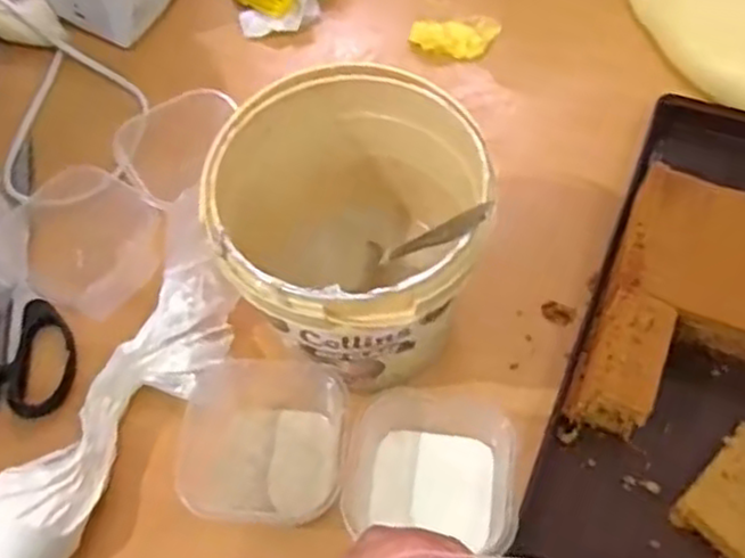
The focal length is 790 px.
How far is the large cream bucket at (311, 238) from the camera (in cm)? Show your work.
Edges: (354, 62), (356, 391)
True size ≈ 16.6 cm
Apparent size = √((356 - 354)² + (391 - 62)²) = 329 px
Distance = focal length × true size / apparent size = 790 × 16.6 / 329 = 39.9 cm
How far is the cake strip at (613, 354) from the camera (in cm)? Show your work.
Edges: (648, 294), (600, 428)
True size ≈ 7.3 cm
Apparent size = √((648 - 600)² + (428 - 294)²) = 142 px
Distance = focal length × true size / apparent size = 790 × 7.3 / 142 = 40.6 cm
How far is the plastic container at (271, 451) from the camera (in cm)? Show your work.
Edges: (178, 443), (342, 443)
True size ≈ 8.5 cm
Apparent size = 342 - 178 = 164 px
Distance = focal length × true size / apparent size = 790 × 8.5 / 164 = 40.9 cm
